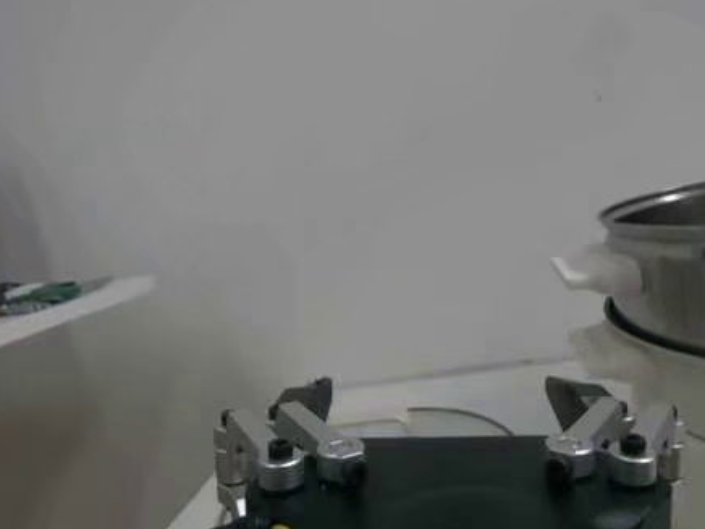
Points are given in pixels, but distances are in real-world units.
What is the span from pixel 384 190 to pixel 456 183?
0.094 metres

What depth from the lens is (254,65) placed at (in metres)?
0.696

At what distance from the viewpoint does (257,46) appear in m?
0.689

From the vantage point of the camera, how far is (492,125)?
2.109 ft

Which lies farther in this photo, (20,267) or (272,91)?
(20,267)

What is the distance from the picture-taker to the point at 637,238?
0.977 ft

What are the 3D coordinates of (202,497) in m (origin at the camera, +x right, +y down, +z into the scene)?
(-0.145, 0.228, 0.540)

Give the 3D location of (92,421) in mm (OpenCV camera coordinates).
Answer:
(-393, 239, 857)

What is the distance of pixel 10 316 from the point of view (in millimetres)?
516

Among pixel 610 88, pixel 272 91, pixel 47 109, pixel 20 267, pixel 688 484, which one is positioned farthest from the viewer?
pixel 20 267

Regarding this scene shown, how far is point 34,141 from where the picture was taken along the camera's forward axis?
78.4 cm

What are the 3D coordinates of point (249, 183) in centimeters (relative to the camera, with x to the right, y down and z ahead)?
(-13.4, -10.8, 72.8)

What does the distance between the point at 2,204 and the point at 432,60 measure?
0.641 m

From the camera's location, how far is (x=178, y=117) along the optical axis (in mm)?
731

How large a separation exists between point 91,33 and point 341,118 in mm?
353

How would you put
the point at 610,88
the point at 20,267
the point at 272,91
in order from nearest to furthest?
the point at 610,88 → the point at 272,91 → the point at 20,267

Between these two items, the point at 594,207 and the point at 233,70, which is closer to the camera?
the point at 594,207

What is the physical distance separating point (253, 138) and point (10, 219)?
1.267ft

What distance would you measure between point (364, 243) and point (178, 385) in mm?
355

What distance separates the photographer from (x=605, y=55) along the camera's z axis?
59.7 centimetres

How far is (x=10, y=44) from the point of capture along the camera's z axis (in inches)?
29.99

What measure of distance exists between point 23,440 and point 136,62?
0.610 m

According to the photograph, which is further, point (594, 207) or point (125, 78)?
point (125, 78)
